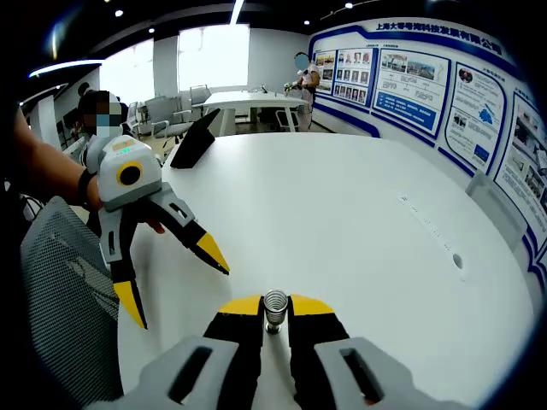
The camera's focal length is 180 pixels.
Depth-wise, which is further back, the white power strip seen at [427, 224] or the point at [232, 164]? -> The point at [232, 164]
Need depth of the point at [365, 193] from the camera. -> 14.7 in
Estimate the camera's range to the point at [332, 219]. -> 11.9 in
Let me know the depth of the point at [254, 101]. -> 67.4 in
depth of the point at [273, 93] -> 99.8 in
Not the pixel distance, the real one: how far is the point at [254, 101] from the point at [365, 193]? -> 72.2 in
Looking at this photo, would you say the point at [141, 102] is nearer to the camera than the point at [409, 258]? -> No
